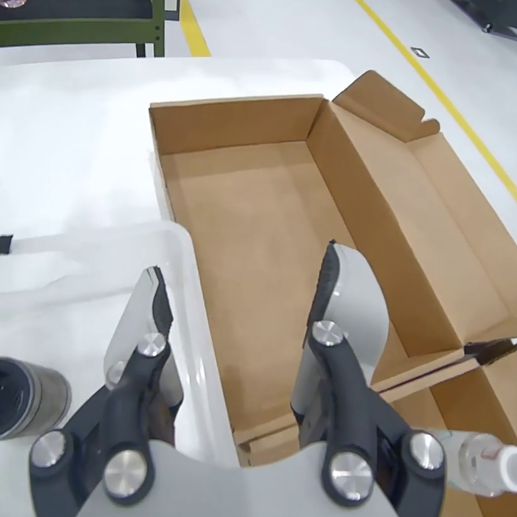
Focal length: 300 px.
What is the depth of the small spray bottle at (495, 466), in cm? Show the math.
Physical size ≈ 3.6 cm
Endpoints: (492, 497), (499, 439)
Size in pixels = √((499 - 492)² + (497 - 439)²) = 58 px
Distance = focal length × physical size / size in pixels = 300 × 3.6 / 58 = 18.6 cm
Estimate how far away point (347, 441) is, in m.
0.062
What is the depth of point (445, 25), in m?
2.349
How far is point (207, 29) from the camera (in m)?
1.555
